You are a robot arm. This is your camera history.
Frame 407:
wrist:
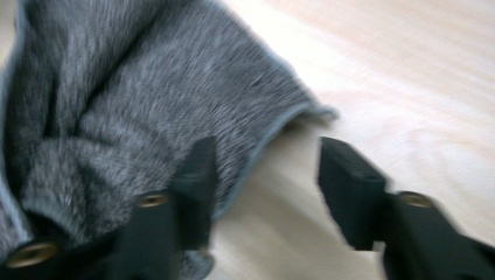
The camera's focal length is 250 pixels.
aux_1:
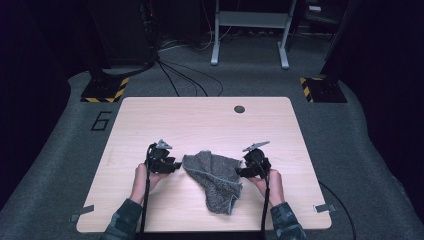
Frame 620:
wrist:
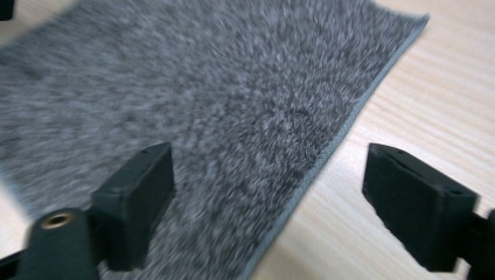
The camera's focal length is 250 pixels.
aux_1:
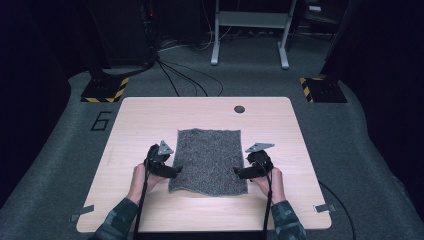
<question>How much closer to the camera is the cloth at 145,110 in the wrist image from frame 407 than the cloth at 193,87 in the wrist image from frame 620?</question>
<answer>0.045 meters.</answer>
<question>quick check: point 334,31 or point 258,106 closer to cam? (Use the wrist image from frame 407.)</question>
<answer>Point 258,106.</answer>
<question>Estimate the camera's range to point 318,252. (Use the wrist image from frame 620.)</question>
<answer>0.133 meters.</answer>
